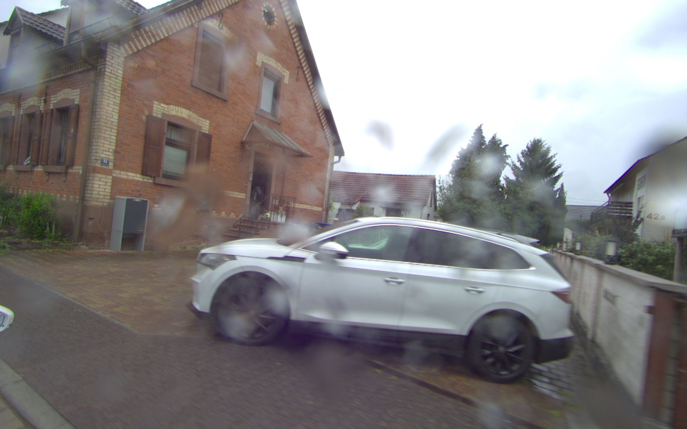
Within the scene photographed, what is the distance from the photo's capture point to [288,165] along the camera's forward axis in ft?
46.4

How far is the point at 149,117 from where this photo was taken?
30.3ft

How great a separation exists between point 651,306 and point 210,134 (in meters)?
11.0

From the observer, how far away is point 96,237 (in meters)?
8.42

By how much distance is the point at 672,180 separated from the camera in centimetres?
1861

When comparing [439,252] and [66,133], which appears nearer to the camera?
[439,252]

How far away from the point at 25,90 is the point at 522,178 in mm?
48083

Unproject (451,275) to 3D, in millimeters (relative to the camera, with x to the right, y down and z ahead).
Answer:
(1166, 540, 3874)

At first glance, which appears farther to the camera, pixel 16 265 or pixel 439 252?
pixel 16 265

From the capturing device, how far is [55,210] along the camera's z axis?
8150 mm

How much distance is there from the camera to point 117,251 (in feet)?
28.1

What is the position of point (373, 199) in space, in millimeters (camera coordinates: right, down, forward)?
(2669, -2201, 32687)

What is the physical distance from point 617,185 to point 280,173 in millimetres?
26063

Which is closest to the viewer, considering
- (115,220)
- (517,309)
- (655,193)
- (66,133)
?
(517,309)

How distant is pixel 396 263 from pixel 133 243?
7988 millimetres

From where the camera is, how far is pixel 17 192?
10883 mm

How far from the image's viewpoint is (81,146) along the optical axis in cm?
886

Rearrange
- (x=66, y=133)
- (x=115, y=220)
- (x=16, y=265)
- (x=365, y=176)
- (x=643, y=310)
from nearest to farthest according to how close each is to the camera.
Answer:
(x=643, y=310), (x=16, y=265), (x=115, y=220), (x=66, y=133), (x=365, y=176)

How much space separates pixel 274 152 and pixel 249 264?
10.3 metres

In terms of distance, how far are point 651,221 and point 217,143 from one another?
22.0 meters

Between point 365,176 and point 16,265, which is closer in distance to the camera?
point 16,265

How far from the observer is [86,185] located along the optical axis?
839cm

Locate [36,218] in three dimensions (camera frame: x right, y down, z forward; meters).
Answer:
(-7.02, -0.13, 8.03)
